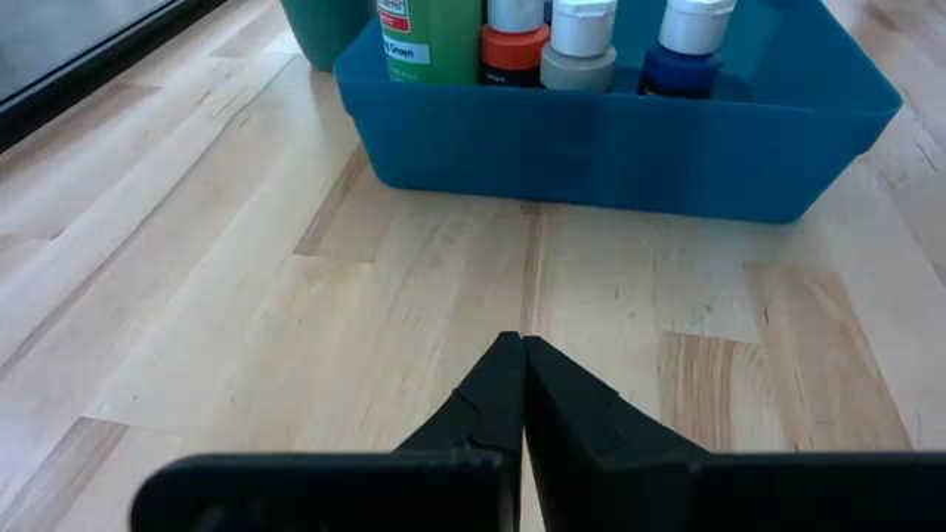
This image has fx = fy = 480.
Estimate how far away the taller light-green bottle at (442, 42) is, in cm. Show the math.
Actual size ≈ 4.4 cm
Edges: (385, 42), (478, 42)
Size in the image = 478 - 385 = 93 px
Distance = focal length * actual size / size in the image = 480 * 4.4 / 93 = 22.7 cm
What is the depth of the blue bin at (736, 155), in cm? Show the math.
Actual size ≈ 23.7 cm
Edges: (348, 111), (896, 111)
Size in the image = 896 - 348 = 548 px
Distance = focal length * actual size / size in the image = 480 * 23.7 / 548 = 20.8 cm
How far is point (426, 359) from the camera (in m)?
0.199
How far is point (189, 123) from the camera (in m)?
0.330
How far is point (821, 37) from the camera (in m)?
0.265
